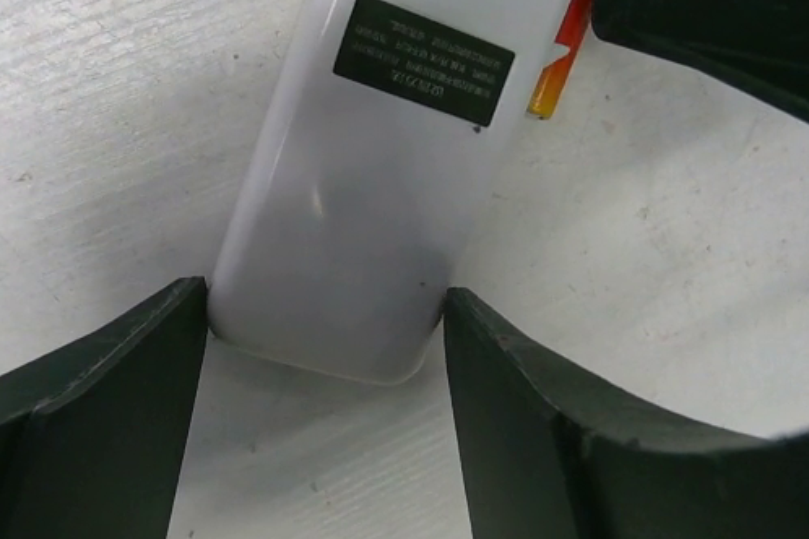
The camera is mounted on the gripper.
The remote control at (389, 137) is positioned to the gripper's right.
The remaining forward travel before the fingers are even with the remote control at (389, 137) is 1.9 cm.
